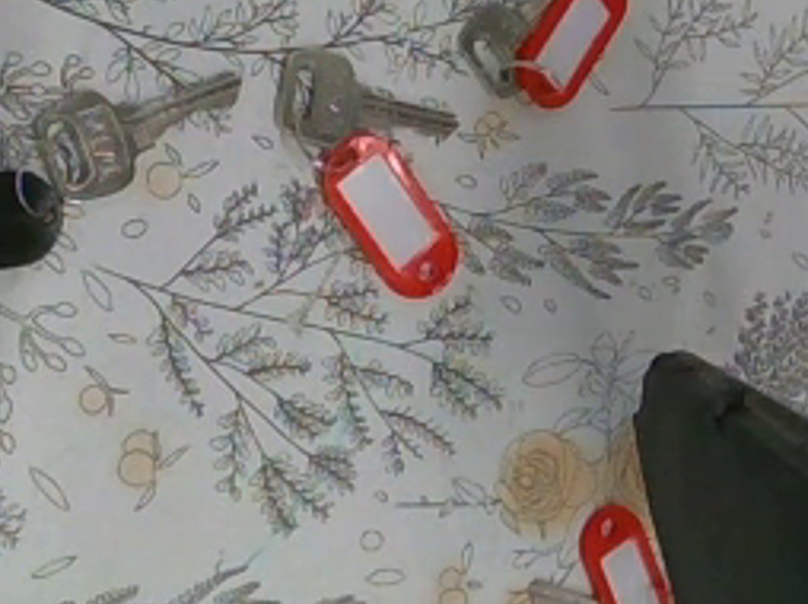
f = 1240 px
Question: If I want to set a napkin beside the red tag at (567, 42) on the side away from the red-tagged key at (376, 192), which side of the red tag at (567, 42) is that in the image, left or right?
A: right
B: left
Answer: A

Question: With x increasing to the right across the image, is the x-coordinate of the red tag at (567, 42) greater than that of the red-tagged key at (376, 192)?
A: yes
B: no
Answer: A

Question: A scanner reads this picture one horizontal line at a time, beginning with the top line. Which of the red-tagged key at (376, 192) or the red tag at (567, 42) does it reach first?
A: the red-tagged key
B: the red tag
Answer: B

